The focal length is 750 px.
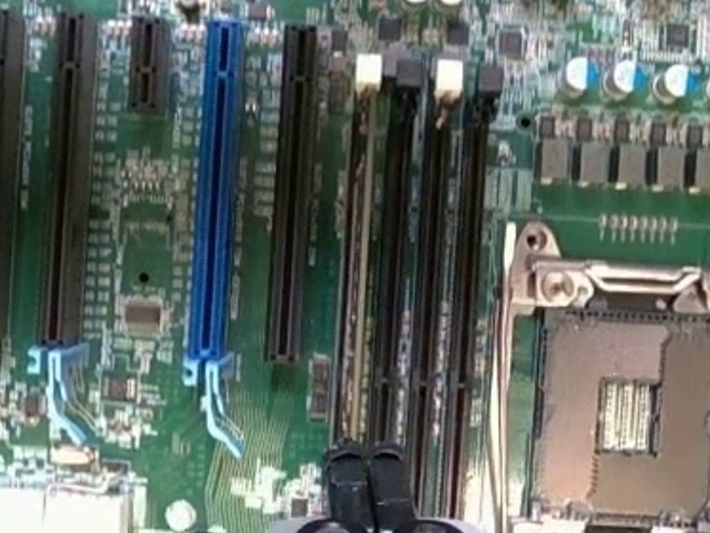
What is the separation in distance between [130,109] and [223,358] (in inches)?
2.79

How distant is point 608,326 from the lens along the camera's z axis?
0.21 meters

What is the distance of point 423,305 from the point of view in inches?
8.08

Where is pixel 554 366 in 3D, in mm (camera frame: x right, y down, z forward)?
(54, 27, 208)

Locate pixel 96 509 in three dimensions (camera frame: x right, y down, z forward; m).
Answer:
(-0.070, 0.066, 0.198)

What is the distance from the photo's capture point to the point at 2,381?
7.95 inches

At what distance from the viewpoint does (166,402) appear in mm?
204

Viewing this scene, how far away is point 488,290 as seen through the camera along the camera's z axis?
20.8 cm

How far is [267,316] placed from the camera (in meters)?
0.20

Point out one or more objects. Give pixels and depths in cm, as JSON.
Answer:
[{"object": "bare processor socket", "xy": [631, 408], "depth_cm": 21.0}]

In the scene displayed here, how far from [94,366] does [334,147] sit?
0.09 metres

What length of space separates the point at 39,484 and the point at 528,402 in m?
0.14

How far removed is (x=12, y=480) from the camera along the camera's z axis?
0.664 feet

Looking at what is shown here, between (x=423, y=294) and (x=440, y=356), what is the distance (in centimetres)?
1.8

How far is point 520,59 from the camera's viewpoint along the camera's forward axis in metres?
0.21
